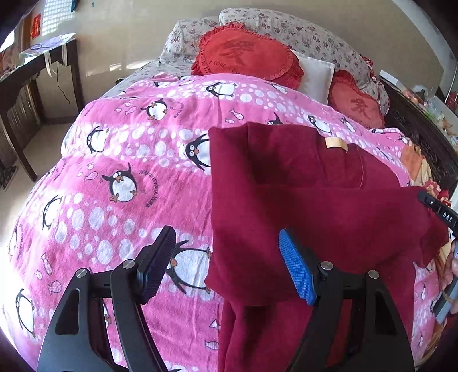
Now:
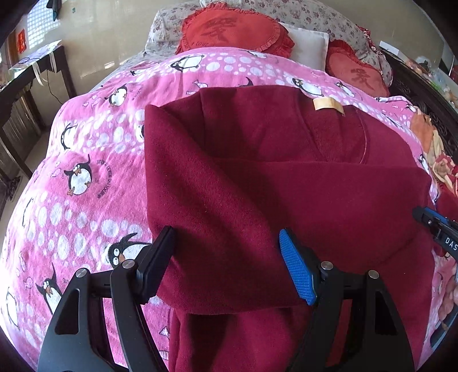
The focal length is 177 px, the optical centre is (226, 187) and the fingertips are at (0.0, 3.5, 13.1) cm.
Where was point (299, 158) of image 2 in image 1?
[315, 185]
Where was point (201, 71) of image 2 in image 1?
[236, 101]
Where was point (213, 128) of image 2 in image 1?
[256, 158]
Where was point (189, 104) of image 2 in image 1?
[239, 135]
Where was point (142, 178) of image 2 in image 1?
[189, 192]
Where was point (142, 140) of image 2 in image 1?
[185, 158]
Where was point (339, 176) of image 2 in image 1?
[343, 198]
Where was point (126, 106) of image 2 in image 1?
[167, 122]
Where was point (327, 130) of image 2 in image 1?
[334, 163]
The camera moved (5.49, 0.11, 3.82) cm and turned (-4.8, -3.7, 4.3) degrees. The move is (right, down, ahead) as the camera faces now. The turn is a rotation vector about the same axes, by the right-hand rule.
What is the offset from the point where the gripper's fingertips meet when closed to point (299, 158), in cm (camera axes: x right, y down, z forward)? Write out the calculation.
In image 1: (315, 185)
Lens distortion: too large to triangulate
Depth by eye ≈ 16.4 cm
Right of the camera ≈ 7.3 cm
Down from the camera ≈ -2.9 cm
Offset = (right, down, depth) - fingertips = (7.3, -2.9, 16.4) - (0.0, 3.5, 13.1) = (7.3, -6.4, 3.3) cm
Between the fingers? no
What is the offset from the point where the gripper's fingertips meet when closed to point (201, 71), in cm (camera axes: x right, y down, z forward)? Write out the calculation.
In image 1: (236, 101)
Lens distortion: too large to triangulate
Depth by eye ≈ 20.4 cm
Right of the camera ≈ -3.4 cm
Down from the camera ≈ -15.9 cm
Offset = (right, down, depth) - fingertips = (-3.4, -15.9, 20.4) - (0.0, 3.5, 13.1) = (-3.4, -19.4, 7.3) cm
Between the fingers? no
